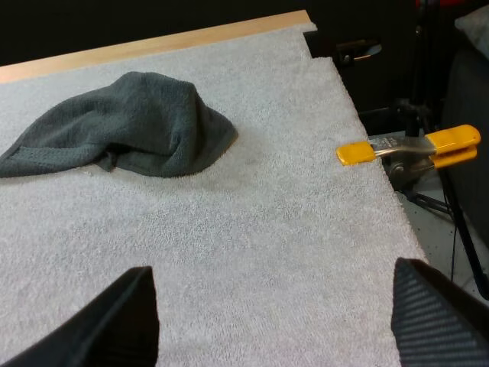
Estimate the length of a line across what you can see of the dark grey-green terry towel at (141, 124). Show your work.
Real size ~ 22.0 cm
Edge pixels: (32, 124), (231, 124)
Size in pixels = 231 - 32 = 199 px
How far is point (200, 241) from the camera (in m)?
0.401
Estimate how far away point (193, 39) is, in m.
0.617
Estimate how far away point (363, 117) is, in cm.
107.2
